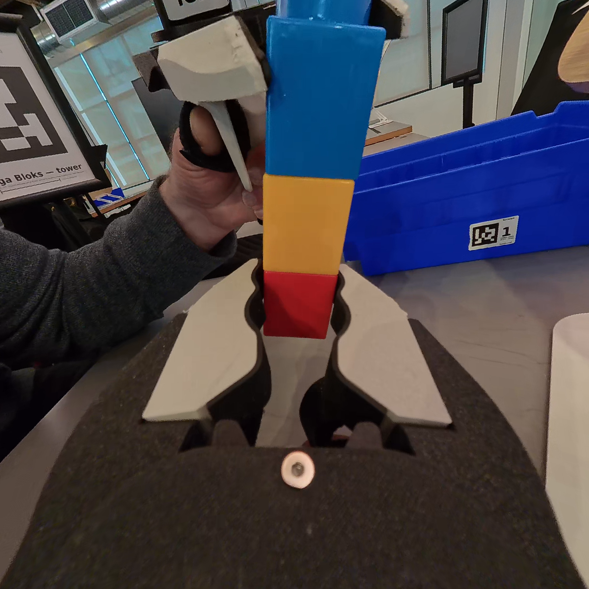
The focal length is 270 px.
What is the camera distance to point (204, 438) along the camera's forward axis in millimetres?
66

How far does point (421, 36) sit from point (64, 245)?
506.9 centimetres

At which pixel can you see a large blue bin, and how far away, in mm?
[493, 189], 232 mm

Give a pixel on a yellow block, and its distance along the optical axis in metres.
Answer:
(305, 224), 0.099 metres

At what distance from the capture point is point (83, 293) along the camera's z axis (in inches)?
11.78

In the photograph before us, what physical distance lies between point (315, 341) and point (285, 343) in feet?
0.099

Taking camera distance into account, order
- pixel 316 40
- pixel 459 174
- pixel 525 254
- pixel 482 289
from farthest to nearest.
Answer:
pixel 525 254, pixel 482 289, pixel 459 174, pixel 316 40

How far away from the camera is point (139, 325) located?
336mm

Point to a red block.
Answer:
(296, 304)

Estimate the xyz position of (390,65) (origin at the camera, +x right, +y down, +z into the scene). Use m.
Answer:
(1.454, -3.436, 3.868)

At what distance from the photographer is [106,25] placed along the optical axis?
3.503 metres

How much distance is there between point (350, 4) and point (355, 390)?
0.100m

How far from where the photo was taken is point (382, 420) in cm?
6.4

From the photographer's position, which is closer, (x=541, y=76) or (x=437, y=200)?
(x=437, y=200)

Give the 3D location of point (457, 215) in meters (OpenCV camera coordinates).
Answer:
(0.158, -0.076, 0.253)

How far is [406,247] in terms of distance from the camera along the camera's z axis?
0.283 meters

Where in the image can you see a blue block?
(319, 100)

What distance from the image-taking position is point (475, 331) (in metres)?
0.211

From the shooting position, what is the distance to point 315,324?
0.415 ft

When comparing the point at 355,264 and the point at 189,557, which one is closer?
the point at 189,557
